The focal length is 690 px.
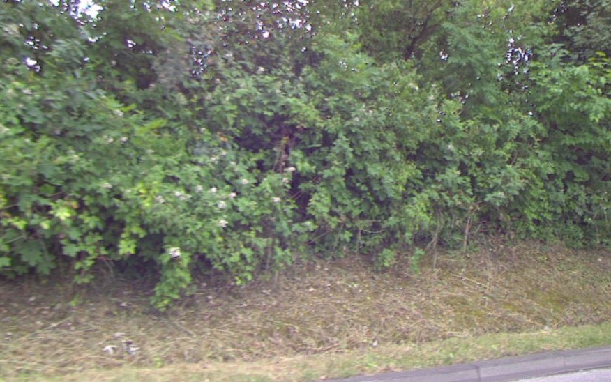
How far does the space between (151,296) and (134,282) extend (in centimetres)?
48

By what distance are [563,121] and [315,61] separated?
455cm

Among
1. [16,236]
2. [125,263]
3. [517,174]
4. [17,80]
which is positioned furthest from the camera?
[517,174]

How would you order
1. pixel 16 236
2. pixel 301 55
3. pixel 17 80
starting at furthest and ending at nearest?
pixel 301 55
pixel 17 80
pixel 16 236

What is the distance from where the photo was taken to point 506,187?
9.02 metres

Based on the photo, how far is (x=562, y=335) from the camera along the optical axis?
671cm

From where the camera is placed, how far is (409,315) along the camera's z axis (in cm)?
741

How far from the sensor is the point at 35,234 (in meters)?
6.00

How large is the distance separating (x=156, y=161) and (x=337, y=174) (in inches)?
101

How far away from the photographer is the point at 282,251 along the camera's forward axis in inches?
308

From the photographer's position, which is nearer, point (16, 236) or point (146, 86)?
point (16, 236)

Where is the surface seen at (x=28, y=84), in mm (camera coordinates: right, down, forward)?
(-2633, -973, 6503)

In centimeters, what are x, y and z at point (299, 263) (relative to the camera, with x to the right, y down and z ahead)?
(-7, 77, 763)

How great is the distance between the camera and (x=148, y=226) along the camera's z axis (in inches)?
244

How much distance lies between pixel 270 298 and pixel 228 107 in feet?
6.86

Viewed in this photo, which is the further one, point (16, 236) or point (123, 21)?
point (123, 21)

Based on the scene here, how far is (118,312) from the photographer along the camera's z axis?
6.28m

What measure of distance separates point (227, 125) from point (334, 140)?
1.21 meters

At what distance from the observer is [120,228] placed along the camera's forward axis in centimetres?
617

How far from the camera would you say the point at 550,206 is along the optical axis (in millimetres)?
10223

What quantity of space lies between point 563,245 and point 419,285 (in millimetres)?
3121

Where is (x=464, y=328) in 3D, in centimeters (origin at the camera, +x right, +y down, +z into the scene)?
(173, 144, 746)

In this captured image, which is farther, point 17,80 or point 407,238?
point 407,238
